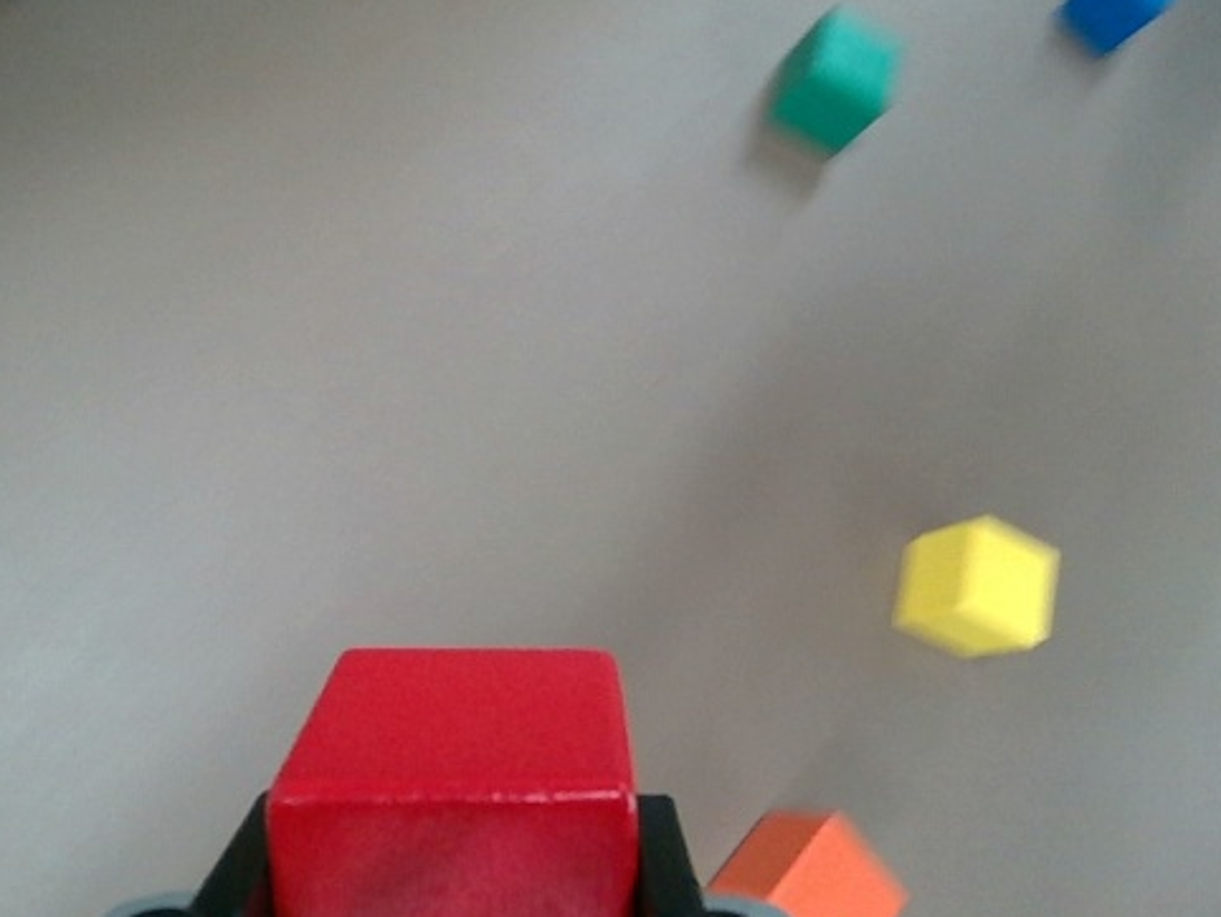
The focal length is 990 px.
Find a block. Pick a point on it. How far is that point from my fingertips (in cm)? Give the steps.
Where the fingertips would meet: at (463, 845), depth ≈ 16.4 cm
Block: at (452, 794), depth ≈ 13.0 cm
Forward = object depth - fingertip depth = 13.0 - 16.4 = -3.4 cm
Right of the fingertips ≈ 0.1 cm
Down from the fingertips ≈ -2.0 cm
Total distance = sqrt(forward^2 + right^2 + down^2) = sqrt((-3.4)^2 + 0.1^2 + (-2.0)^2) = 3.9 cm
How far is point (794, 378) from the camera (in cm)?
53.7
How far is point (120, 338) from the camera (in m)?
0.41
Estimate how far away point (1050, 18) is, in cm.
72.5
